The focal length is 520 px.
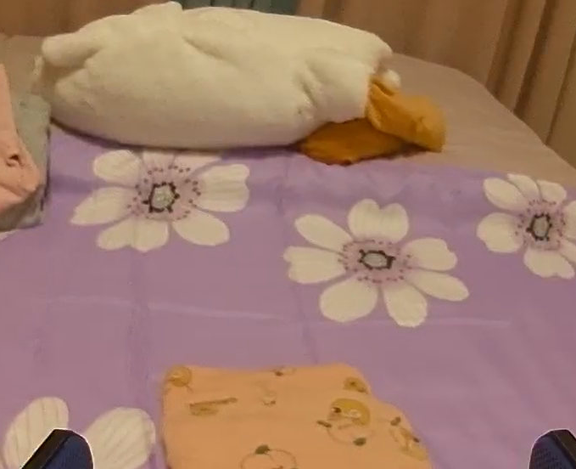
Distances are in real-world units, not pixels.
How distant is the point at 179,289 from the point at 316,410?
220 millimetres

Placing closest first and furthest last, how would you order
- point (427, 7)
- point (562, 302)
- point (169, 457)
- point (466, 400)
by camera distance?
point (169, 457) < point (466, 400) < point (562, 302) < point (427, 7)

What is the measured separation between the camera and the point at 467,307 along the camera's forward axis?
586mm

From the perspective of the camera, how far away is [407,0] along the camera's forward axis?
137.4 cm

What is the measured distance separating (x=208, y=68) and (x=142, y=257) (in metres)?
0.259

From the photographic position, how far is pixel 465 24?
4.601ft

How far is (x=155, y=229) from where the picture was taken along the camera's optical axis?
2.096 ft

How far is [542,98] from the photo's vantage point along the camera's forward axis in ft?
4.849

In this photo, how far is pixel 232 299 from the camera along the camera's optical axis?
0.544 metres

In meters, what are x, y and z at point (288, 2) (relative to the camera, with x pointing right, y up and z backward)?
(-0.006, 0.661, -1.394)

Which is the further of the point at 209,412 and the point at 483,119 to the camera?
the point at 483,119

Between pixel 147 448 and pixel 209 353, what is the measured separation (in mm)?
121

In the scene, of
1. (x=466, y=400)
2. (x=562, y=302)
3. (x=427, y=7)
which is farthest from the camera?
(x=427, y=7)

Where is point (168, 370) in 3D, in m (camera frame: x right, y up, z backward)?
(-0.103, -0.114, -0.428)

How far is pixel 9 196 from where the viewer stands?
583 millimetres

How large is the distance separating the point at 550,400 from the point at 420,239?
0.996ft

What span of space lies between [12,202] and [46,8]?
1035mm

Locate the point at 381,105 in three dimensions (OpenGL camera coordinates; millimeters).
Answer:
(127, 179, -702)

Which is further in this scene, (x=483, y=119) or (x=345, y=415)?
(x=483, y=119)

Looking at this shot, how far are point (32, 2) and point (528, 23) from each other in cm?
145.6

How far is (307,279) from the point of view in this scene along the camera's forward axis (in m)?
0.592

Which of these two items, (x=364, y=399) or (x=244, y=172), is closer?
(x=364, y=399)

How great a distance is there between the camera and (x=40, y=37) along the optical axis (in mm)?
1257
